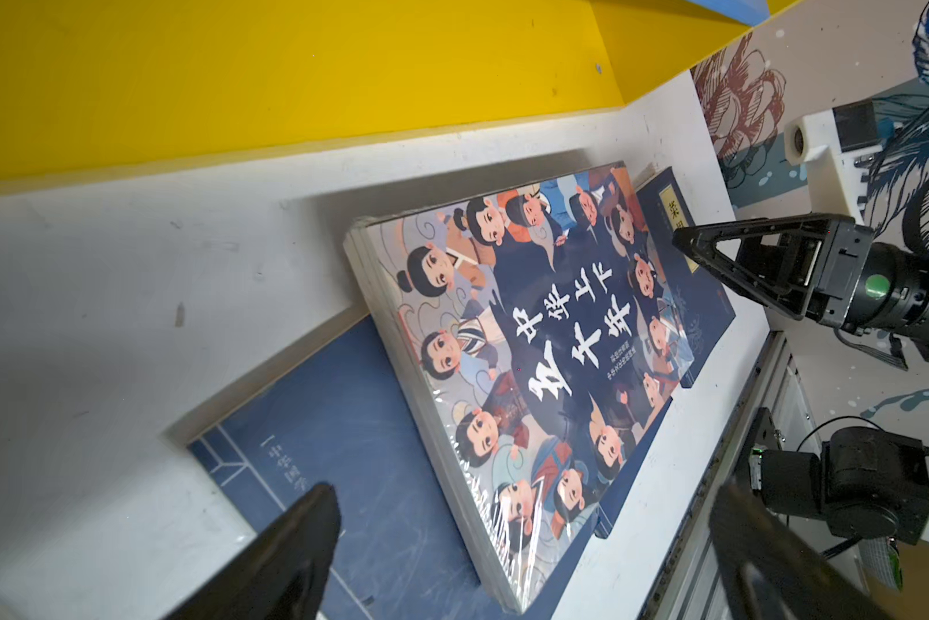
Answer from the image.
**Question:** Going to the yellow label at (x=673, y=210) and then back again, does the gripper move rightward first, in the camera's view?
**Answer:** Yes.

**Question:** If the arm swaps the places of the yellow label at (x=673, y=210) and the shelved navy book at (x=327, y=426), which way does the yellow label at (x=673, y=210) travel in the image, right or left?
**Answer:** Left.

